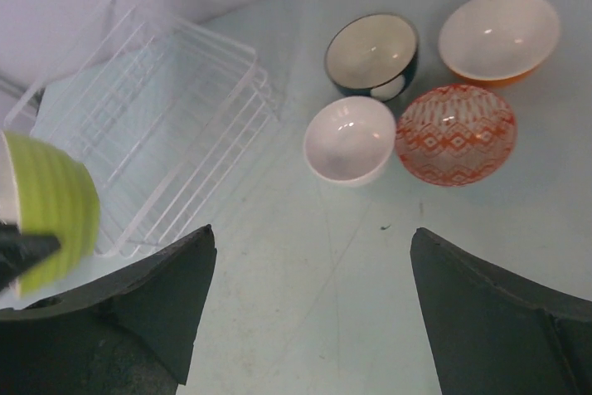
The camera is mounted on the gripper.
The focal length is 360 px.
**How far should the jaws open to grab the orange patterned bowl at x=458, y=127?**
roughly 4.5 in

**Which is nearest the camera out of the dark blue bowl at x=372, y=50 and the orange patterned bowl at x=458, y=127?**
the orange patterned bowl

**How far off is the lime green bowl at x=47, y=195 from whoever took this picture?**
roughly 8.5 in

